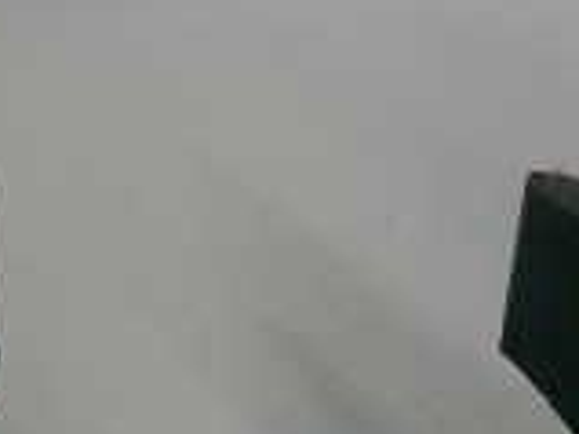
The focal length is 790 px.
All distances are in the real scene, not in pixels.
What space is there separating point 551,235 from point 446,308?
0.229ft

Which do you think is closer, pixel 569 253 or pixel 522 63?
pixel 569 253

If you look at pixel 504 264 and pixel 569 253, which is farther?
pixel 504 264

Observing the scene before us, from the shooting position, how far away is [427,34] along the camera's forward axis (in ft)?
0.687

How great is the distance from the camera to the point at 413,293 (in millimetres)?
171

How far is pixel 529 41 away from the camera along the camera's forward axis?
20.3 centimetres

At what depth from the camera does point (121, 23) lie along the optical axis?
22.8 centimetres

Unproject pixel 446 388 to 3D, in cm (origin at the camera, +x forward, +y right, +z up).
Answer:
(15.9, 3.0, -3.4)

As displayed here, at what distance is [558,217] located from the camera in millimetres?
99

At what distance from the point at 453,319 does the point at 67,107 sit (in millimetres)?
117

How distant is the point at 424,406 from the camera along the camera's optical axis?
15.8cm

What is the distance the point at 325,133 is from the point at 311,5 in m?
0.045

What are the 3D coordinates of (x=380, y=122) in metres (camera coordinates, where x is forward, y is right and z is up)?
(0.197, 0.021, 0.023)

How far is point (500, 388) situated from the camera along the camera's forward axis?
6.19 inches

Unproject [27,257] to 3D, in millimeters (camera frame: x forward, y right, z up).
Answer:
(189, -65, -10)

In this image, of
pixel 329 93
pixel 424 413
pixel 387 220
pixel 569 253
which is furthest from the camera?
pixel 329 93

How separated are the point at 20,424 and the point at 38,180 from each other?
2.59 inches

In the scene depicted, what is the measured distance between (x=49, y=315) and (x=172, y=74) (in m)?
0.075

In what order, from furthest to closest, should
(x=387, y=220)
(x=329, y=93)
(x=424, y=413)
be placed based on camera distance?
(x=329, y=93), (x=387, y=220), (x=424, y=413)

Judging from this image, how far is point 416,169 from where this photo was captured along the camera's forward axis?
0.616 ft

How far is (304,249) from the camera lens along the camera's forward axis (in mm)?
180

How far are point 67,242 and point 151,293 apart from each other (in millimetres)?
28
